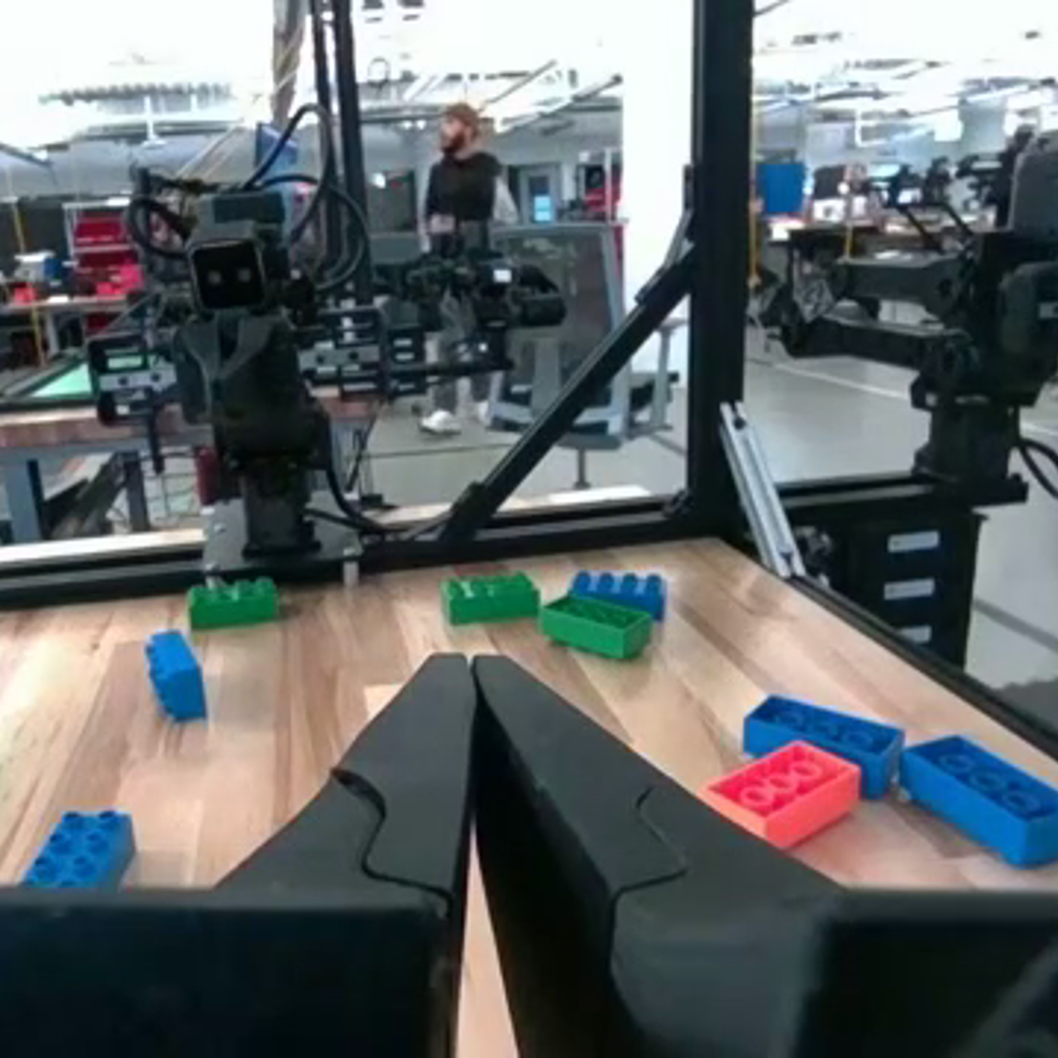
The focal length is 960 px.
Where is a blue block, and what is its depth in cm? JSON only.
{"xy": [974, 792], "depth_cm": 38.3}
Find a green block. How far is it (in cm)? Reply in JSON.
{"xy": [598, 627], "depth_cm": 57.7}
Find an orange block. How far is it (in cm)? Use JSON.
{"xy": [786, 794], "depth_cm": 39.3}
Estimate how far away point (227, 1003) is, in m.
0.036
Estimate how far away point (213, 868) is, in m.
0.409
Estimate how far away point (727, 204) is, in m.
0.706
